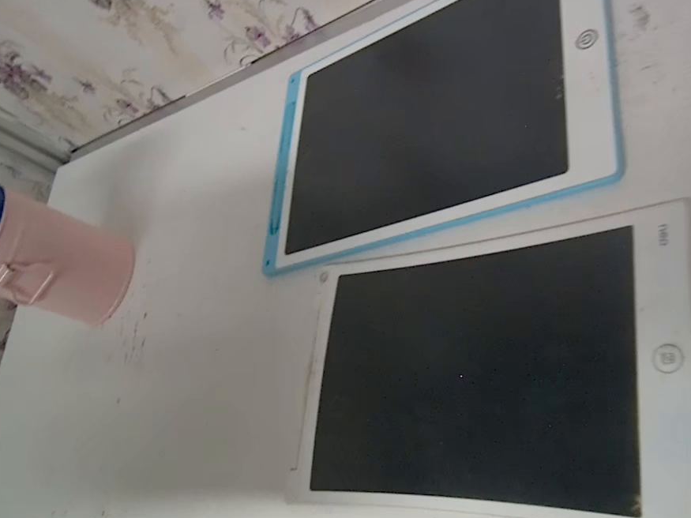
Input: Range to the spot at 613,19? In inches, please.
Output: 13.0
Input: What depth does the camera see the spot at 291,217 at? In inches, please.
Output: 18.0
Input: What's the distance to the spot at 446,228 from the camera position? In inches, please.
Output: 13.8
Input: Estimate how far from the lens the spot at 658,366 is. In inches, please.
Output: 9.2
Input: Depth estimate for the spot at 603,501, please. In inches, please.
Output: 8.9
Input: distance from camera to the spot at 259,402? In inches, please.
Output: 15.9
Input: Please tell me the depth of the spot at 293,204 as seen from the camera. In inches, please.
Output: 18.1
